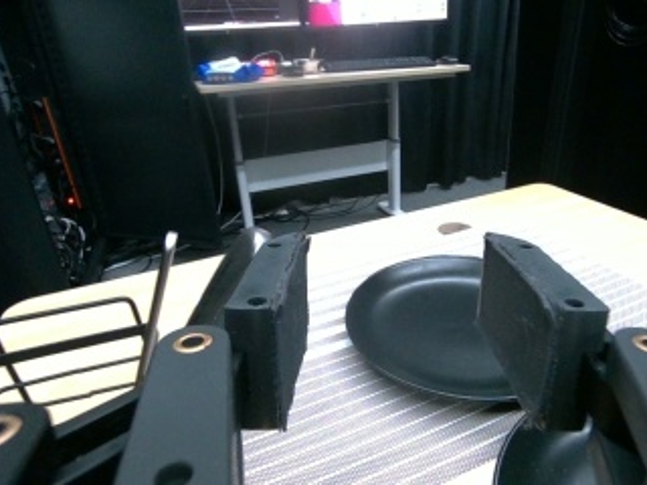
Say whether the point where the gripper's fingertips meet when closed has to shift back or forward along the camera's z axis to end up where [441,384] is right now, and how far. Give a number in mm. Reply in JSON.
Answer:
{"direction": "forward", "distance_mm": 219}

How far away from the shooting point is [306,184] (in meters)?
2.32

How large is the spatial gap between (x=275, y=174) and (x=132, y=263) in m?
0.72

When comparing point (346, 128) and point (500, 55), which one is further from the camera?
point (500, 55)

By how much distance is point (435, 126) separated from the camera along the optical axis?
244.5 cm

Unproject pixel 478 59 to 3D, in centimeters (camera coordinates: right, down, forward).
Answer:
(85.0, -100.6, 234.9)

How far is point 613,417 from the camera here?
63 mm

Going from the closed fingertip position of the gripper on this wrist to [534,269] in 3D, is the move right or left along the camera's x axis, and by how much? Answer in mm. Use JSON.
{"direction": "right", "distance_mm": 23}

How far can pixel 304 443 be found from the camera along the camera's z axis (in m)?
0.31

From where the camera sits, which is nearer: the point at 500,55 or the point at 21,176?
the point at 21,176

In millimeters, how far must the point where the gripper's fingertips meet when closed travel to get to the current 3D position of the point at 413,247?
466

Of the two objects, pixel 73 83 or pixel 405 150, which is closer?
pixel 73 83

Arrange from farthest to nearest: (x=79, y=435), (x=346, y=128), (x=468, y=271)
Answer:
(x=346, y=128)
(x=468, y=271)
(x=79, y=435)

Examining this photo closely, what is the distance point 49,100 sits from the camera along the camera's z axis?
65.47 inches

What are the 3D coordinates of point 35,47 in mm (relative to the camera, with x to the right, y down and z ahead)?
(-1005, -683, 1590)

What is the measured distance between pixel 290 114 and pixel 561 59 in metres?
1.13

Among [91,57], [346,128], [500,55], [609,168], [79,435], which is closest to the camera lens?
[79,435]

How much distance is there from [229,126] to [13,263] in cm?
86.6

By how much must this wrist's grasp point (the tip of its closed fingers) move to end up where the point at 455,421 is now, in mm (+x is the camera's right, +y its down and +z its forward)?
(80, 126, 207)

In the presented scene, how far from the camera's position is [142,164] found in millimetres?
1708

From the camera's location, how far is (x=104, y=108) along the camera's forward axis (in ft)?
5.41

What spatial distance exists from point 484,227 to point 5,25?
1753 mm

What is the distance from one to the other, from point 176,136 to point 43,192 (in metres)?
0.54

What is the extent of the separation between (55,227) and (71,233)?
75mm

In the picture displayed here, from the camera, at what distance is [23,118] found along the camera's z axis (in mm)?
1635

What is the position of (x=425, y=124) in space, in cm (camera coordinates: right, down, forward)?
(56.1, -64.9, 237.1)

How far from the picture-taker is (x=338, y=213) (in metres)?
2.27
